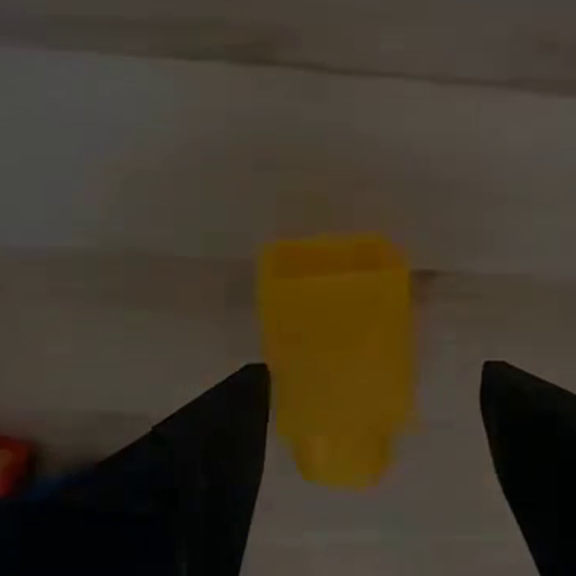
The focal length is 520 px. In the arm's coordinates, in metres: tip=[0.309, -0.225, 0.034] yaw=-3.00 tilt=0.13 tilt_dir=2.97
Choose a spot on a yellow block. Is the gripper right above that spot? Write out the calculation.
Yellow block: at (332, 356)
Where the gripper would land: (374, 368)
Error right in the picture ≈ -0.010 m
Error up in the picture ≈ 0.003 m
Picture right, in the arm's axes = (cos(yaw), sin(yaw)) = (cos(-3.00), sin(-3.00)) = (-0.990, -0.141)
Picture up, in the arm's axes = (-sin(yaw), cos(yaw)) = (0.141, -0.990)
Move = error right × picture right + error up × picture up = -0.010 × (-0.990, -0.141) + 0.003 × (0.141, -0.990) = (0.010, -0.002) m
Target = tip + move = (0.309, -0.225) + (0.010, -0.002) = (0.319, -0.227) m
Distance to move = √(0.010² + (-0.002)²) = 0.010 m
Lined up (within 0.02 m)? 0.010 < 0.02, so yes
